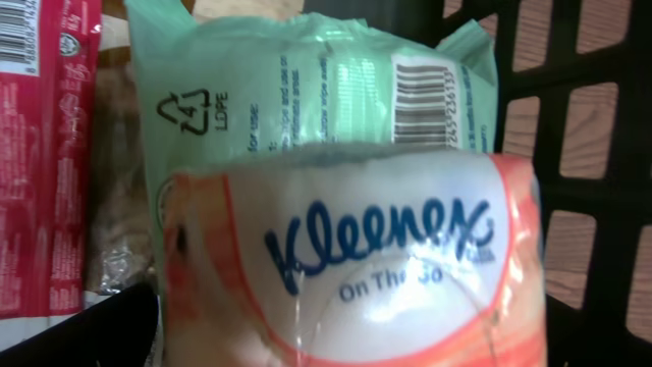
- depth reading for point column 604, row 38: 24 cm
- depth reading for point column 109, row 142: 13 cm
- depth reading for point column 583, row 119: 24 cm
